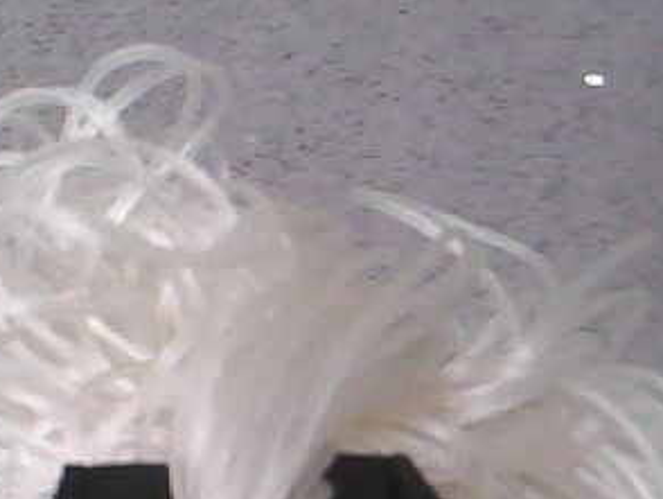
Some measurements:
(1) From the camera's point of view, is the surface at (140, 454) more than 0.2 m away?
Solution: No.
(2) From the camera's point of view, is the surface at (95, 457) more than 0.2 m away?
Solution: No.
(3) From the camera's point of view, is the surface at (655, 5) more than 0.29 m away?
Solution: Yes.
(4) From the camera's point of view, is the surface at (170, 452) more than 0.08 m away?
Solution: Yes.
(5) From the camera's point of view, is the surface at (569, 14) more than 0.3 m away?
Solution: Yes.
